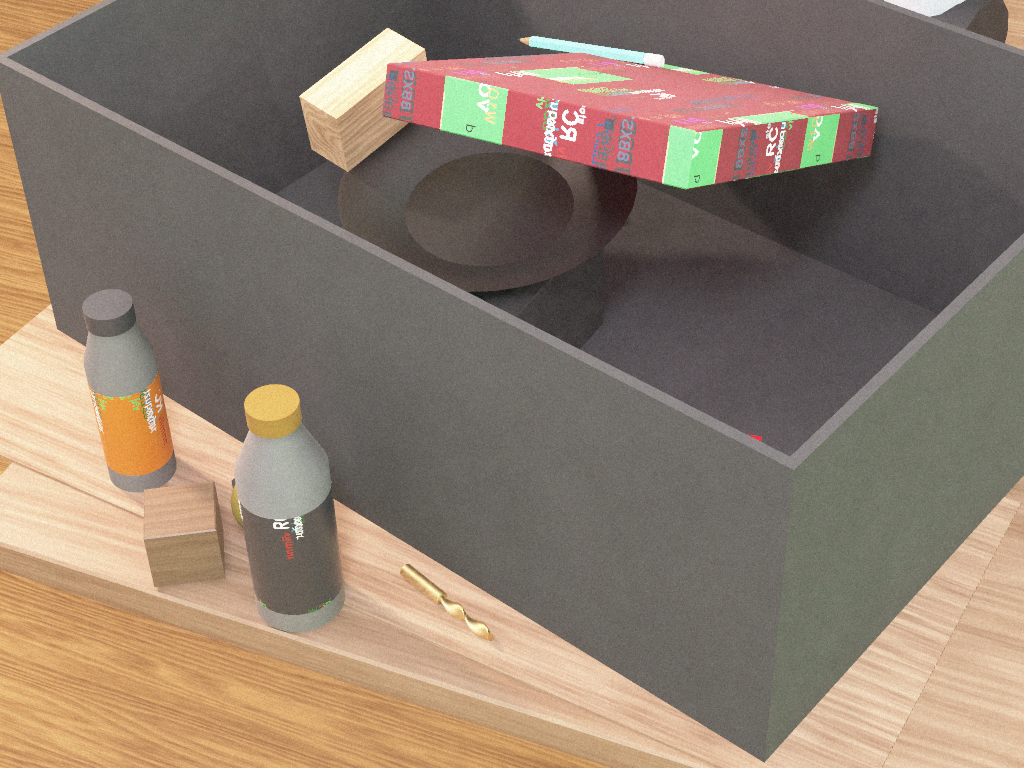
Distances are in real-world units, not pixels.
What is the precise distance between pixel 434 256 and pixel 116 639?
37.03 inches

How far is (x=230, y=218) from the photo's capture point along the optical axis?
1079mm

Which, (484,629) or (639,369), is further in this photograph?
(639,369)

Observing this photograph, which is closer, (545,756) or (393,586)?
(393,586)

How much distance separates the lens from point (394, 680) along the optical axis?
107.6cm

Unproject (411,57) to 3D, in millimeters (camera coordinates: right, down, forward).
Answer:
(-67, -217, 1236)

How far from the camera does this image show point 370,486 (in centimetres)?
113.5

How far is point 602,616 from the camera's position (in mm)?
1040

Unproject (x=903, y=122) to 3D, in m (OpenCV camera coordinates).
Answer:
(0.258, -0.172, 1.224)

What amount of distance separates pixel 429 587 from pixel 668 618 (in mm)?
170

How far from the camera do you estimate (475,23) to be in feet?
4.763

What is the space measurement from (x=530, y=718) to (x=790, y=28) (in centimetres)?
50.3

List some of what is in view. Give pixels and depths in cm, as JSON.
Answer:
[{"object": "block", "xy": [184, 534], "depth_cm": 109.5}, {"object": "box", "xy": [631, 116], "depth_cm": 103.1}]

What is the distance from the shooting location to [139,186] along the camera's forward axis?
1.129 meters

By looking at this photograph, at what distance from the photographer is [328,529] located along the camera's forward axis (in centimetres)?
105.5

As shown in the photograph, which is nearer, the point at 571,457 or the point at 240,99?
the point at 571,457

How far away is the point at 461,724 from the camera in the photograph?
1894mm

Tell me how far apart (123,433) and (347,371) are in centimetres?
16.4
